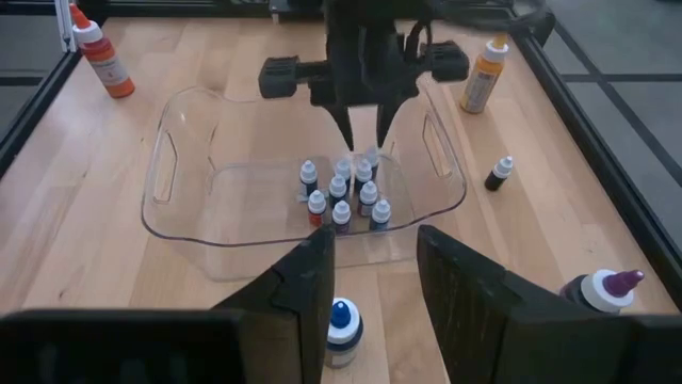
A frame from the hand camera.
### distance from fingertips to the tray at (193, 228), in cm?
Looks like 30.9 cm.

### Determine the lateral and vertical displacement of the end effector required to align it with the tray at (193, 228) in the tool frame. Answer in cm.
Move 16.9 cm to the left and 10.9 cm down.

